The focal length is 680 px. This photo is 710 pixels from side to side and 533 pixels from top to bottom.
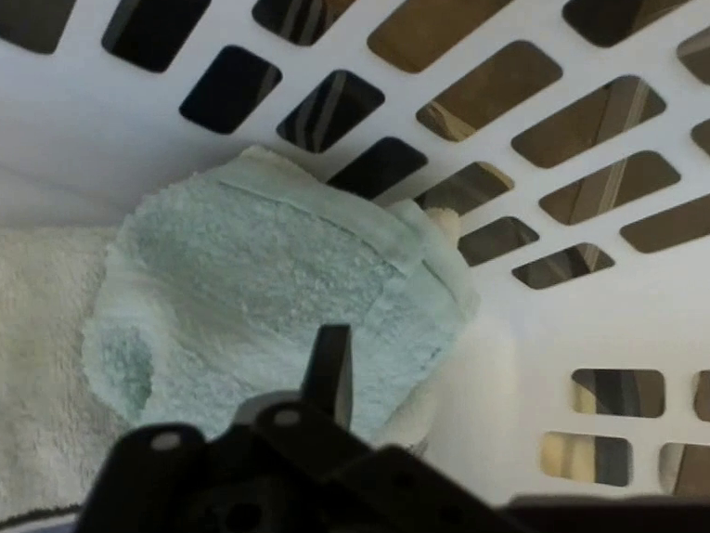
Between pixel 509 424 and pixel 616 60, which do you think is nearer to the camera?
pixel 616 60

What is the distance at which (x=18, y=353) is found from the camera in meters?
0.237

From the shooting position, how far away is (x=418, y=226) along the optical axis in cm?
24.2

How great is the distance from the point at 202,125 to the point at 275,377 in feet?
0.335

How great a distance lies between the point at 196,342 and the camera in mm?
222

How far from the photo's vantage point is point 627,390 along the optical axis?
1.035 ft

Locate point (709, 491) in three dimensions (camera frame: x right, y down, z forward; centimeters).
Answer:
(15.6, 9.9, 28.9)

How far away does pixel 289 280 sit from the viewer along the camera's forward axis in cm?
23.1

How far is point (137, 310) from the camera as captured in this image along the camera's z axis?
23.1cm

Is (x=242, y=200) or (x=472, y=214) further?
(x=472, y=214)

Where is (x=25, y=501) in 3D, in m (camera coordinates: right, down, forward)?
(-0.107, 0.077, 0.233)

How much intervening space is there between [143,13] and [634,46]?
0.150 m

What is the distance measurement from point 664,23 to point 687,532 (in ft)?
0.489

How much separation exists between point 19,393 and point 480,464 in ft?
0.690

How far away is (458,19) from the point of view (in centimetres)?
20.1

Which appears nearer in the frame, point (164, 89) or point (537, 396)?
point (164, 89)

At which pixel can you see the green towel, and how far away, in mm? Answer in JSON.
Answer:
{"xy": [275, 266], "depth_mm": 234}

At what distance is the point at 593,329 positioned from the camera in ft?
1.047
